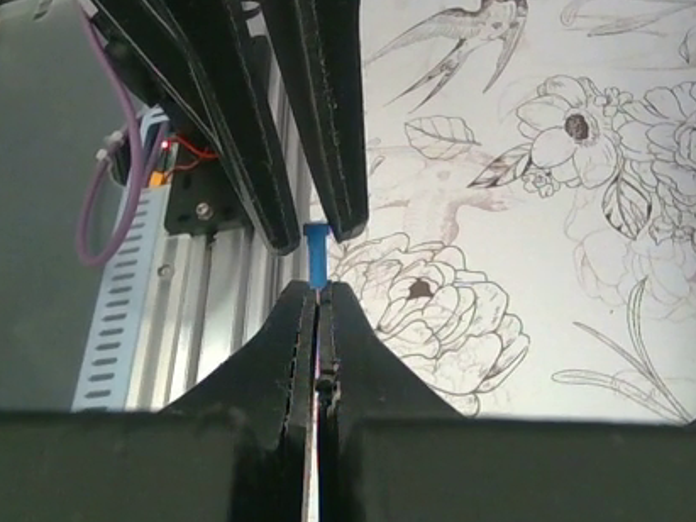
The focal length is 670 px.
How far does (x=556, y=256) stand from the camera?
39.7 centimetres

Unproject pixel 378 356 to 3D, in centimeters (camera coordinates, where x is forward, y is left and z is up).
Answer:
(9.9, -0.4, -1.4)

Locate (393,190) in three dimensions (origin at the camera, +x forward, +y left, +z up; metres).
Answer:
(0.457, -0.031, 0.049)

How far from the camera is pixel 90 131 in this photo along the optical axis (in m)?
0.58

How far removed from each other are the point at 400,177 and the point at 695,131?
18.7 centimetres

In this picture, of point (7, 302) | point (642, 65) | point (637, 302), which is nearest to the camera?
point (637, 302)

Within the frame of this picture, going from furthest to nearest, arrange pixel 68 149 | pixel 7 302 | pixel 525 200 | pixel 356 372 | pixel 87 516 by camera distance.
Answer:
pixel 68 149, pixel 7 302, pixel 525 200, pixel 356 372, pixel 87 516

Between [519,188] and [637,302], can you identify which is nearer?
[637,302]

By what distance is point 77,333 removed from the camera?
46.5cm

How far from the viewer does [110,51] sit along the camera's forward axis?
1.511ft

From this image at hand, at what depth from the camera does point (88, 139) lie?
57.2cm

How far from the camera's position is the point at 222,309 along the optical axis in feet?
1.46

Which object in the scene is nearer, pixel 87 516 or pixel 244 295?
pixel 87 516

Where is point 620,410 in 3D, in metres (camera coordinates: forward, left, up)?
(0.343, -0.136, -0.075)

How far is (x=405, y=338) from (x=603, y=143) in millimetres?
181

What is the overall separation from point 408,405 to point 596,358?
306mm

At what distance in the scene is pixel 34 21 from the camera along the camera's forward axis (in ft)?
2.32

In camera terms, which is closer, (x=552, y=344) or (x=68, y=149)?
(x=552, y=344)

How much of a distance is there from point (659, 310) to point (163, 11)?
333 mm

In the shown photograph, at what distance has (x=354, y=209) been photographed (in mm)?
125

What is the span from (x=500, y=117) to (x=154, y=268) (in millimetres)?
267

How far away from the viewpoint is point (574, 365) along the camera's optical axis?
1.183ft

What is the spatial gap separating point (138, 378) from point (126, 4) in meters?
0.33
